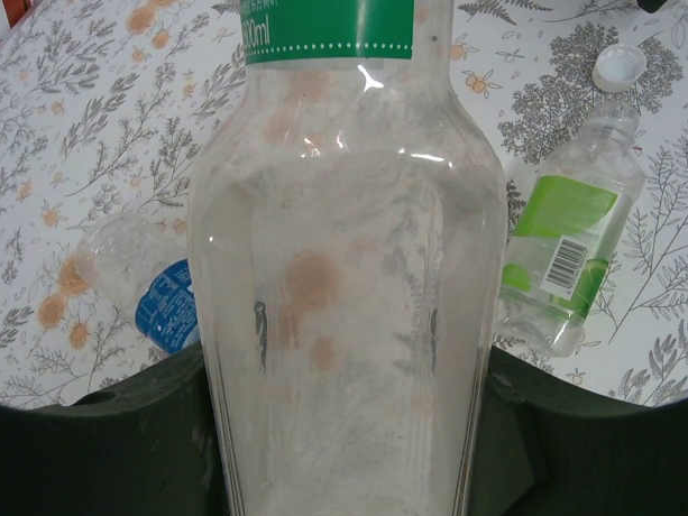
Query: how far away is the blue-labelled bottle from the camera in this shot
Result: 11.6 inches
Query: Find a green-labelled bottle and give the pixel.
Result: (561, 255)
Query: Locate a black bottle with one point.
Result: not in this picture
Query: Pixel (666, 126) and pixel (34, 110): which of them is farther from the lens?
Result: pixel (34, 110)
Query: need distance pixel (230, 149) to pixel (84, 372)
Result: 14.7 inches
